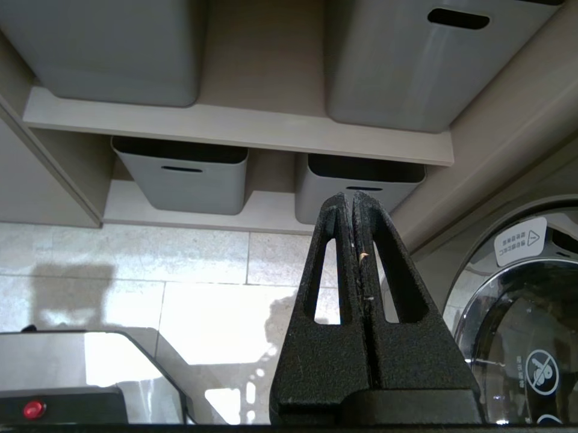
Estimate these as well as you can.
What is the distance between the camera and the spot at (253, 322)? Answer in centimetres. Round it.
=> 100 cm
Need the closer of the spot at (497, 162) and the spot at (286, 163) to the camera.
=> the spot at (497, 162)
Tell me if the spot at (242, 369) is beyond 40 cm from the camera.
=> yes
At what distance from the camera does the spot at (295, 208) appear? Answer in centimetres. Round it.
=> 105 cm
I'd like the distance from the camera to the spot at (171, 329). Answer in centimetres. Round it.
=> 97 cm
